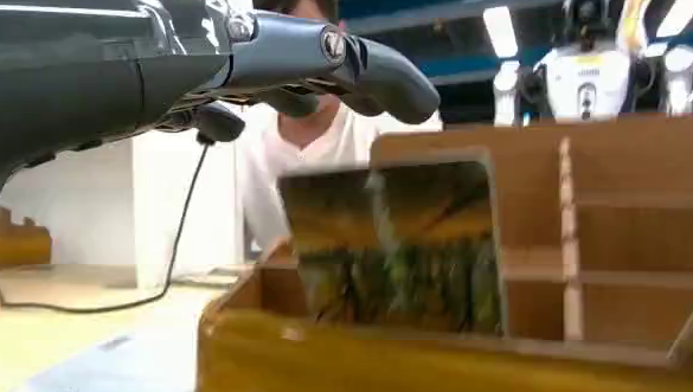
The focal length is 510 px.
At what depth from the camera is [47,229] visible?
0.90 meters

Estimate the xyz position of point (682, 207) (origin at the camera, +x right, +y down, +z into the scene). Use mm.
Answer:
(107, 4, 171)

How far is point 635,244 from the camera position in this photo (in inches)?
6.99

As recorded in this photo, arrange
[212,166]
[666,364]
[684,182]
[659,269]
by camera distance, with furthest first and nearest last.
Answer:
[212,166] > [684,182] > [659,269] > [666,364]

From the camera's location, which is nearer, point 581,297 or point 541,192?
point 581,297

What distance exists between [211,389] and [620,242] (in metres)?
0.14

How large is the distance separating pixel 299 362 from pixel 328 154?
31.36 inches

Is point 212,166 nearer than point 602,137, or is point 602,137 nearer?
point 602,137

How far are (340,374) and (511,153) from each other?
0.551 feet

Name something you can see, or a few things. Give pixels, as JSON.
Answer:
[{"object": "card", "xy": [392, 250]}]

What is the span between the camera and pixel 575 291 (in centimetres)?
13.7

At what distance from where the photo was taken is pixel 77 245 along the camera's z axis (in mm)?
875

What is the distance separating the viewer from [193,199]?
0.66 metres

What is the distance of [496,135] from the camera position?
26.2 centimetres

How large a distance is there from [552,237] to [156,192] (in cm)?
47.9

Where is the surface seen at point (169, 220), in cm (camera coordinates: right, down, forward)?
(-22.1, 3.1, 61.6)

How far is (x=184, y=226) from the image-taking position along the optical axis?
0.64 m

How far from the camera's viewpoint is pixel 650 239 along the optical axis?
175 mm
